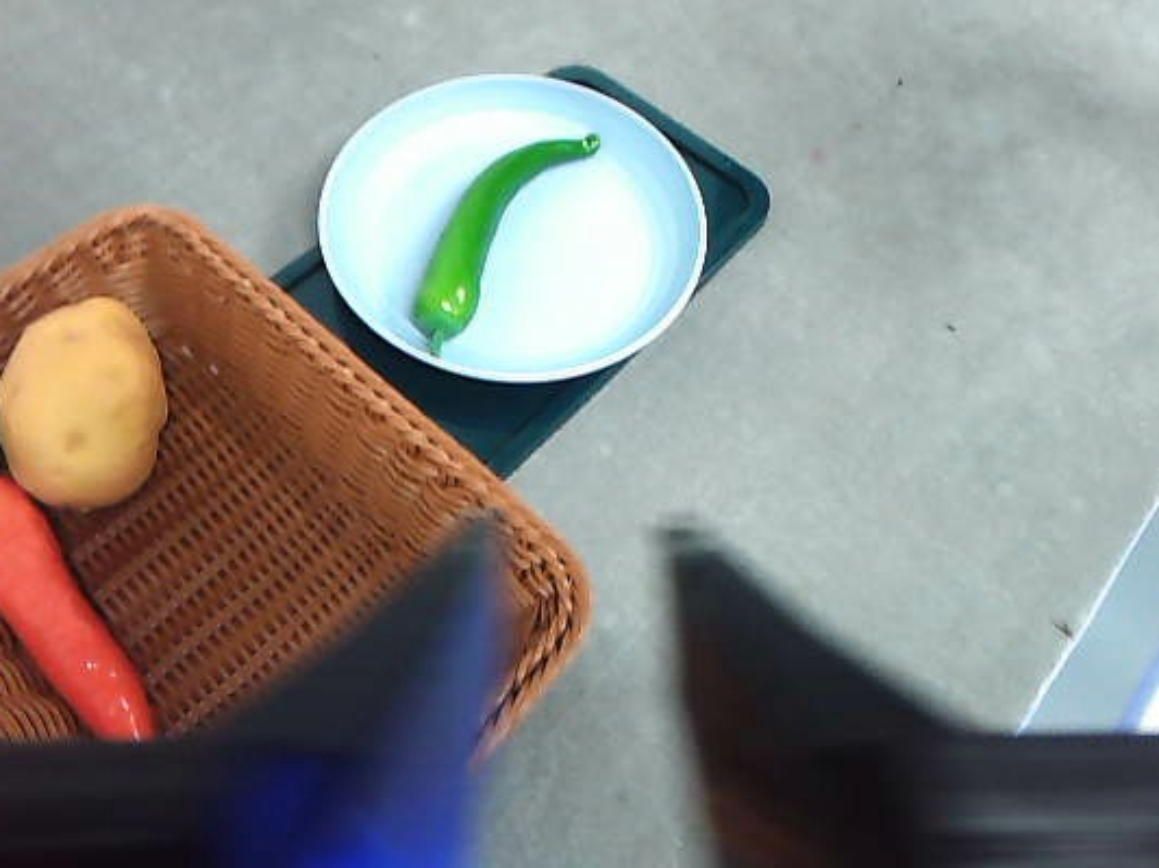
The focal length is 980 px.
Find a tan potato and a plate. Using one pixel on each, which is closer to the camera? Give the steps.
Tan potato: pixel (79, 399), depth ≈ 39.6 cm
Plate: pixel (609, 259), depth ≈ 53.7 cm
Comparison: 39.6 < 53.7
Answer: tan potato
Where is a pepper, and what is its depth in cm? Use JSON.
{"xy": [483, 225], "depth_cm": 51.9}
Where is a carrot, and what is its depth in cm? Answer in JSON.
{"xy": [33, 575], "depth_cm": 38.2}
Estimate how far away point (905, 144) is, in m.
0.60
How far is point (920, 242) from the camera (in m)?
0.56
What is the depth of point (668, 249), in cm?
53.8
